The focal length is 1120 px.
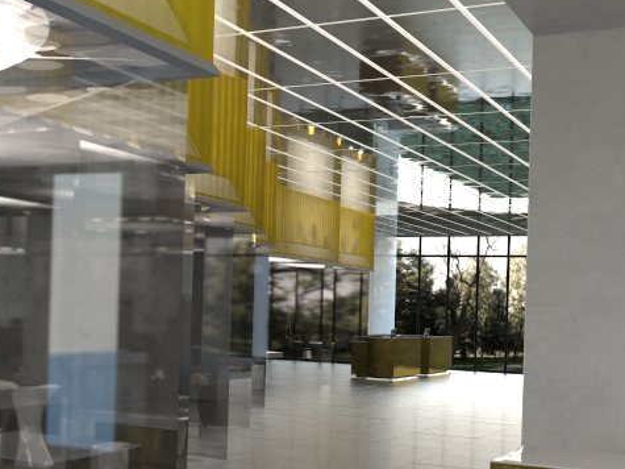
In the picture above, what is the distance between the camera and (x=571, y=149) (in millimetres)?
13185

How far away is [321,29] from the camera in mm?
15231

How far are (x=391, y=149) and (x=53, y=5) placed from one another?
67.2ft

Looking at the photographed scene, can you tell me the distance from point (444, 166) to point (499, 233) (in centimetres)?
2325

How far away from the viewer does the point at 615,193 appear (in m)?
13.0

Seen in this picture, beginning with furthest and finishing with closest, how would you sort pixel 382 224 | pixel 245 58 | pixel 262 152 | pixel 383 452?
pixel 382 224
pixel 262 152
pixel 383 452
pixel 245 58

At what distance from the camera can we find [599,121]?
13.1 m

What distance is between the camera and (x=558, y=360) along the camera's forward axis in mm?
13055

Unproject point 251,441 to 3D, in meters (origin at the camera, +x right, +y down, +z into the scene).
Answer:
(-1.06, 3.67, 20.35)

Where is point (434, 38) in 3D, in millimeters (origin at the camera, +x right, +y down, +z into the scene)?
(1460, -2492, 15714)

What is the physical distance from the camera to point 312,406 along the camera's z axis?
29.0 m

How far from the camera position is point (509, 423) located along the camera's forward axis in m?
27.3

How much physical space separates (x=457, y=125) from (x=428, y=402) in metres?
11.7

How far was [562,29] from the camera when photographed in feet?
43.1

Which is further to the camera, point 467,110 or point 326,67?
point 467,110

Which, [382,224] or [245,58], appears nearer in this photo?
[245,58]

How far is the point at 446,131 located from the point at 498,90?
412 cm

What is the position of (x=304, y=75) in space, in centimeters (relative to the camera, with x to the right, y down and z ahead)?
(-16, -239, 1786)

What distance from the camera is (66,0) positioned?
5.74 m

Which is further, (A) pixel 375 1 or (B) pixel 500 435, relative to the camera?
(B) pixel 500 435

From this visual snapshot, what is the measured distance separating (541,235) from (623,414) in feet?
6.56

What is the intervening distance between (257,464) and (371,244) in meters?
25.3

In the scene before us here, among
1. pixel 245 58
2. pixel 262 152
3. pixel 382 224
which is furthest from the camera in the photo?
pixel 382 224
